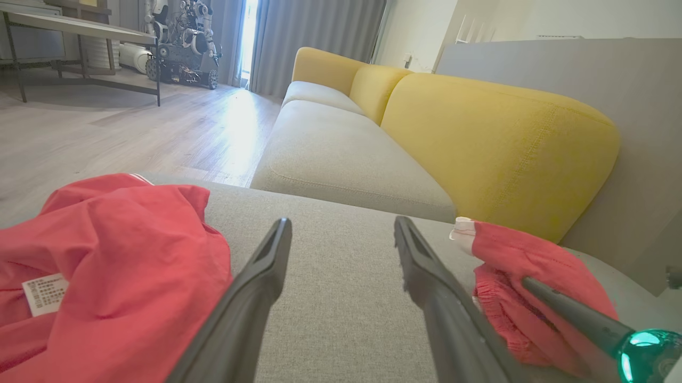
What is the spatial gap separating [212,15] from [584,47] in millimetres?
3501

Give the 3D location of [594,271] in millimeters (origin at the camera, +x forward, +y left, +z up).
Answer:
(498, -506, -136)

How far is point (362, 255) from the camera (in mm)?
338

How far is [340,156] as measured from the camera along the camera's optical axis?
0.74 metres

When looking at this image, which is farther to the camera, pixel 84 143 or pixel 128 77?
pixel 128 77

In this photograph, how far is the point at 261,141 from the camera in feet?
5.82

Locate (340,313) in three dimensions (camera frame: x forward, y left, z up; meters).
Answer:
(0.253, 0.001, -0.108)

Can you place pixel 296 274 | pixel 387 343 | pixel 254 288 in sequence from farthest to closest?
pixel 296 274 > pixel 387 343 > pixel 254 288

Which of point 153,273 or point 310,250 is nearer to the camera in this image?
point 153,273

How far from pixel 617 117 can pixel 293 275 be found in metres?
0.96

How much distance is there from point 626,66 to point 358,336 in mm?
1025

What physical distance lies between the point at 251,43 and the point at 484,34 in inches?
106.71

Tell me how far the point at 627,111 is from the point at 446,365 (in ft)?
3.28

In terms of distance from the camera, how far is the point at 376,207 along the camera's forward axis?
0.66 m

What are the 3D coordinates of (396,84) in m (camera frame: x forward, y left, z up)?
(1.608, -0.341, 0.737)

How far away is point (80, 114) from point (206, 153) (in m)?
0.78

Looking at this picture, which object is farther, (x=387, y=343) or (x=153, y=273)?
(x=387, y=343)

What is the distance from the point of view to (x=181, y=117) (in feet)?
5.84

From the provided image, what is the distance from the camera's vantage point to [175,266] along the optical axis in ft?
0.64

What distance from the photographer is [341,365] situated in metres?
0.21

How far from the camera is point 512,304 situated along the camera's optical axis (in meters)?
0.25

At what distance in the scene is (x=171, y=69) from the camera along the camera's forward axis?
2.62 meters

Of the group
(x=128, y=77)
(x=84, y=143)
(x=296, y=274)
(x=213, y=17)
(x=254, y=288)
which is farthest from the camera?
(x=213, y=17)
